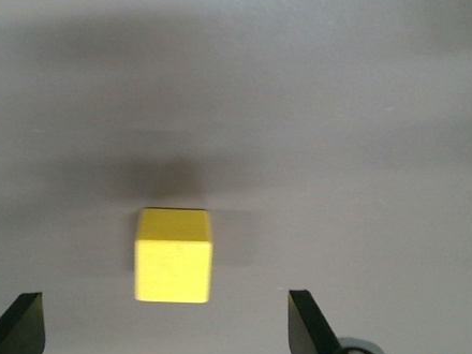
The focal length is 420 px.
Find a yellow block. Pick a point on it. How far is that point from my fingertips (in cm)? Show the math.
Where the fingertips would meet: at (166, 298), depth ≈ 16.4 cm
Yellow block: at (175, 237), depth ≈ 28.1 cm
Ahead = object depth - fingertip depth = 28.1 - 16.4 = 11.7 cm
Right of the fingertips ≈ -0.1 cm
Down from the fingertips ≈ 0.1 cm
Total distance = √(ahead² + right² + down²) = √(11.7² + (-0.1)² + 0.1²) = 11.7 cm
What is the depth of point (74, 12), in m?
0.277
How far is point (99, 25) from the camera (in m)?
0.280
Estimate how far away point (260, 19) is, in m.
0.281
